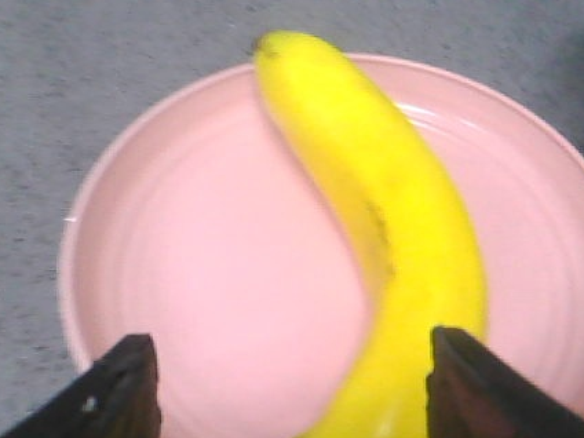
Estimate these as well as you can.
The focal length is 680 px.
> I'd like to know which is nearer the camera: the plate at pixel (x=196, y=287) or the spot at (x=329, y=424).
The spot at (x=329, y=424), it seems.
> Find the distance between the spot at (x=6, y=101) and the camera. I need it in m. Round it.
The spot at (x=6, y=101) sits about 0.31m away.
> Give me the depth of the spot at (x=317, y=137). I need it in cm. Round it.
It's 25cm away.
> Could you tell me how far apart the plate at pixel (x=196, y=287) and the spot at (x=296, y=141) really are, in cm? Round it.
They're about 7cm apart.
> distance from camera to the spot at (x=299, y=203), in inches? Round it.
I'd estimate 11in.
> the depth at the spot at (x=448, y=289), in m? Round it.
0.20m.
